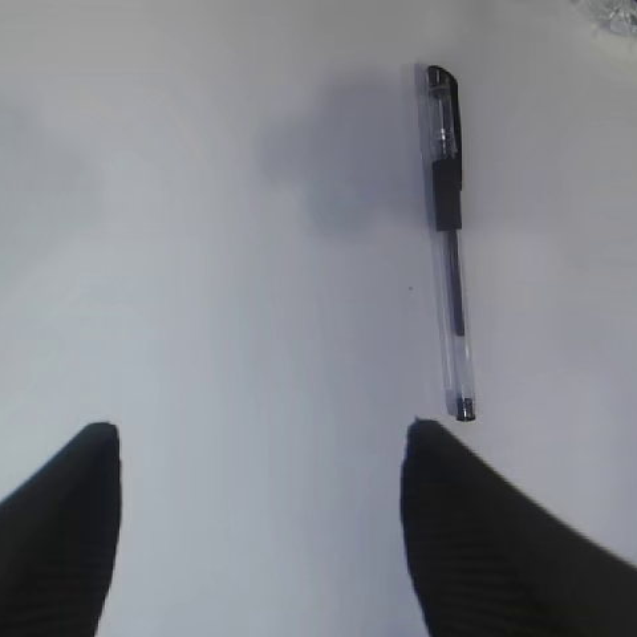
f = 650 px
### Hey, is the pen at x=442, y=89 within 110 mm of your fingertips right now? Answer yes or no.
No.

